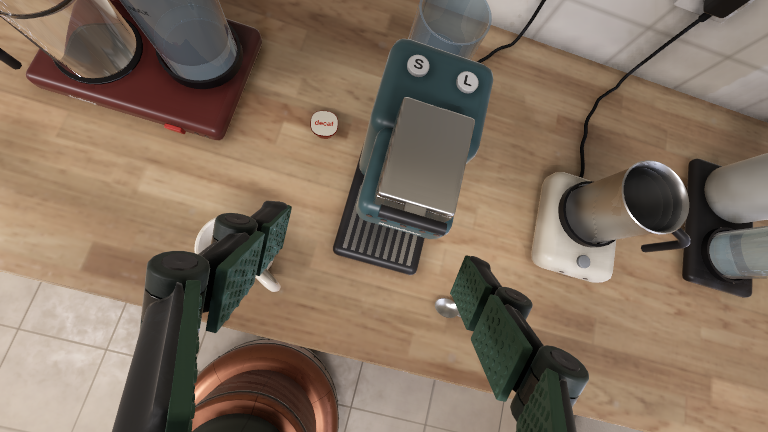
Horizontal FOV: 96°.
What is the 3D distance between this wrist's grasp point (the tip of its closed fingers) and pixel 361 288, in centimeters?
35.6

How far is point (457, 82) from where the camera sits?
371mm

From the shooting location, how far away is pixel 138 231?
1.584 ft

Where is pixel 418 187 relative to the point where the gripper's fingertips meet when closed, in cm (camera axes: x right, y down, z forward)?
(3.5, -4.8, 13.5)

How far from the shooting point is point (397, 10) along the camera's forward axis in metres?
0.62

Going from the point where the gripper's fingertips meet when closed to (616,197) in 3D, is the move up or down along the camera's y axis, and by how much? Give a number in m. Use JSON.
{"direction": "up", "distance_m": 0.046}

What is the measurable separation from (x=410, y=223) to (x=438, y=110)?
11.1 centimetres

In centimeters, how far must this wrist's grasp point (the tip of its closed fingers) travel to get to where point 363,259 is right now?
33.6

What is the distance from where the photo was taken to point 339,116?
22.09 inches

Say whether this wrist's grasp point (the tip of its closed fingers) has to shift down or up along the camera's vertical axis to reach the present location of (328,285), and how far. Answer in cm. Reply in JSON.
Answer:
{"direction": "down", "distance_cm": 7.8}

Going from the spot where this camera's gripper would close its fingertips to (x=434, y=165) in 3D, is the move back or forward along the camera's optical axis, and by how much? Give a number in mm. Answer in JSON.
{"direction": "forward", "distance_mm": 142}

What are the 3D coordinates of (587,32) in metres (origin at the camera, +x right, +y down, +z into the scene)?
(0.356, -0.321, 0.605)

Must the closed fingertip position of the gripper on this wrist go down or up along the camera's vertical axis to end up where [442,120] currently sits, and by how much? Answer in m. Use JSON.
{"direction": "up", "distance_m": 0.112}

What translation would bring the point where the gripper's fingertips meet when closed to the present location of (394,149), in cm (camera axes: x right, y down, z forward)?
(1.4, -8.3, 13.9)

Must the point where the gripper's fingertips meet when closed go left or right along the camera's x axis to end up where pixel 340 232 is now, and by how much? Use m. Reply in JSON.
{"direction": "left", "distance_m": 0.058}

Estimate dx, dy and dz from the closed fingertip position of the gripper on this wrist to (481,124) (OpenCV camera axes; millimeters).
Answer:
(110, -122, 206)

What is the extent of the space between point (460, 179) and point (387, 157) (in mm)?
69

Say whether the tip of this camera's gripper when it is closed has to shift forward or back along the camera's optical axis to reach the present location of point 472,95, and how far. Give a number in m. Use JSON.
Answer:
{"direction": "forward", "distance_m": 0.206}

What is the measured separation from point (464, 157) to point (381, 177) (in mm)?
79

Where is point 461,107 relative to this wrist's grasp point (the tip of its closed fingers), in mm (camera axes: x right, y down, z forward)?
(88, -139, 201)
